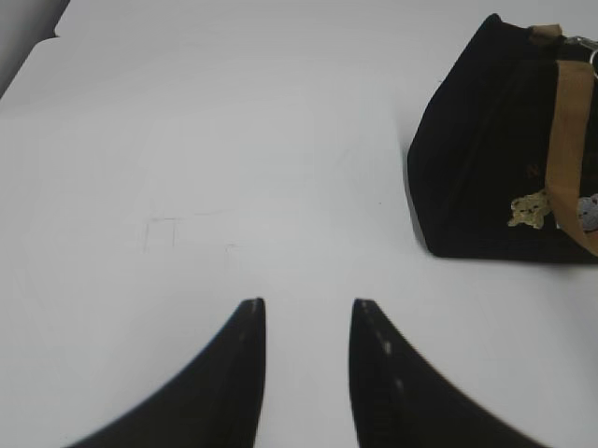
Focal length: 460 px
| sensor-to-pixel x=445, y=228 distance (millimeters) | 465 |
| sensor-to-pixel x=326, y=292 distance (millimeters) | 451 |
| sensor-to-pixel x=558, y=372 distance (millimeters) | 400 |
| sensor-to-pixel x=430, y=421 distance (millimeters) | 68 |
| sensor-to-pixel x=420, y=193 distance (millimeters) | 522 |
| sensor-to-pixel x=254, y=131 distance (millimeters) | 628 |
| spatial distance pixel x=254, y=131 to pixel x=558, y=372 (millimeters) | 443 |
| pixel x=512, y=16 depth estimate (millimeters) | 890 |
